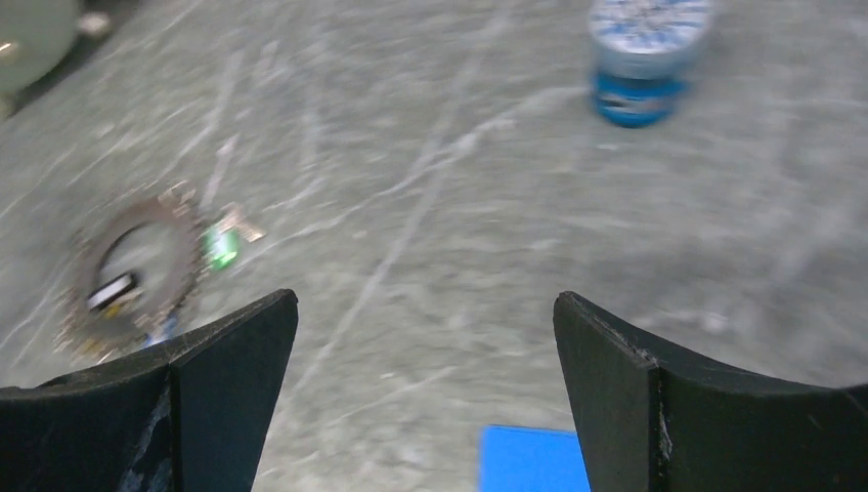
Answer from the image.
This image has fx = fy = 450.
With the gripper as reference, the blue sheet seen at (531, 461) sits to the right.
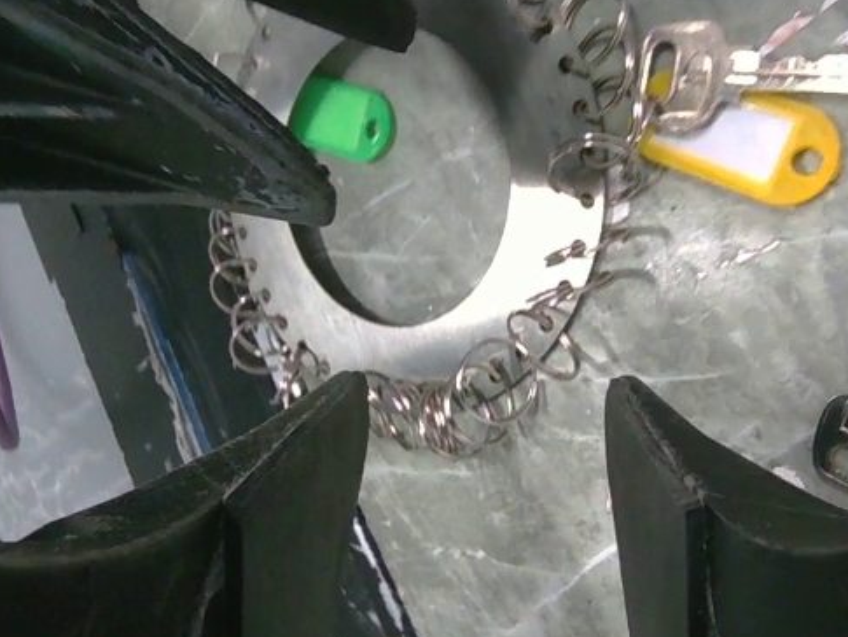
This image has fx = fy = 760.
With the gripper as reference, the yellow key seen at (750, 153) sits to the right.
